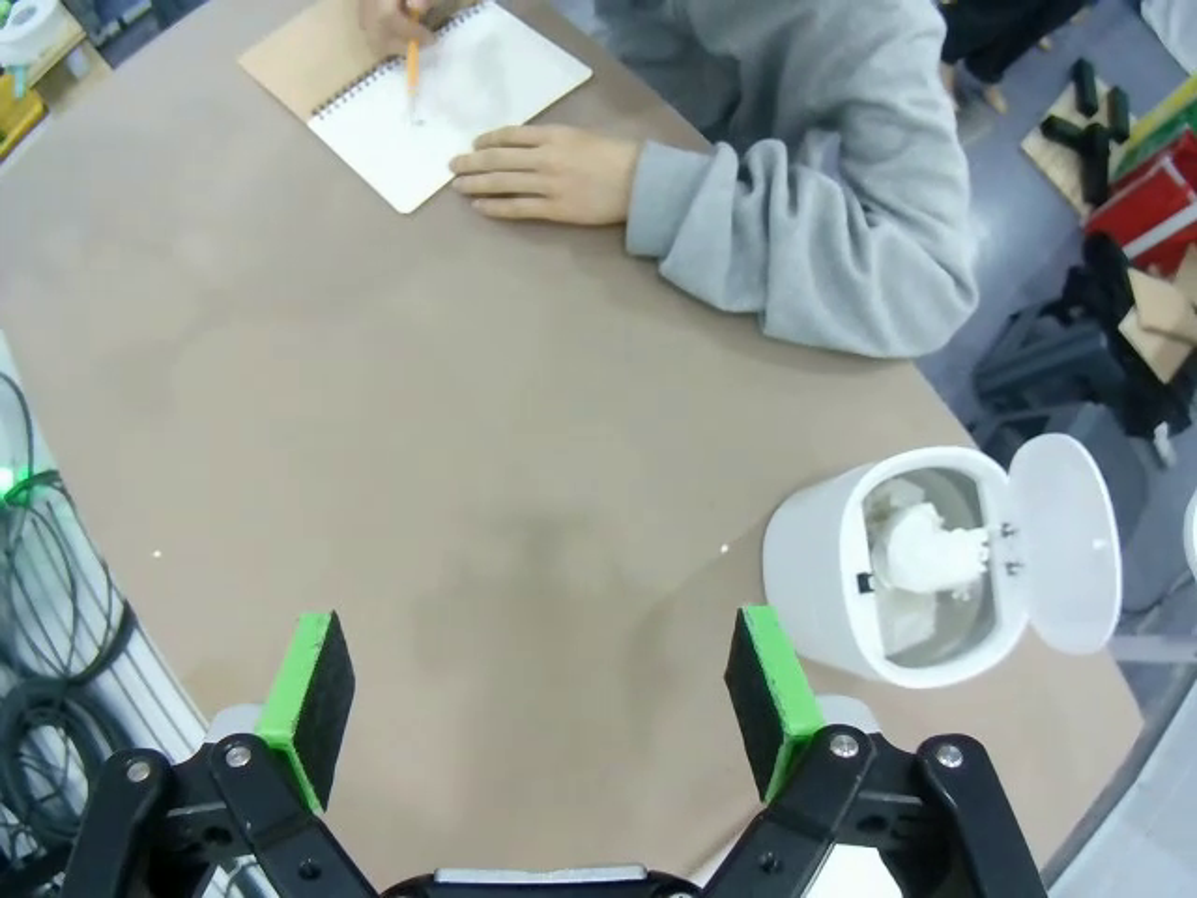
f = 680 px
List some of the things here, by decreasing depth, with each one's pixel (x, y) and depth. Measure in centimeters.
spiral notebook: [485, 70], 51.7 cm
white trash bin: [1053, 567], 30.3 cm

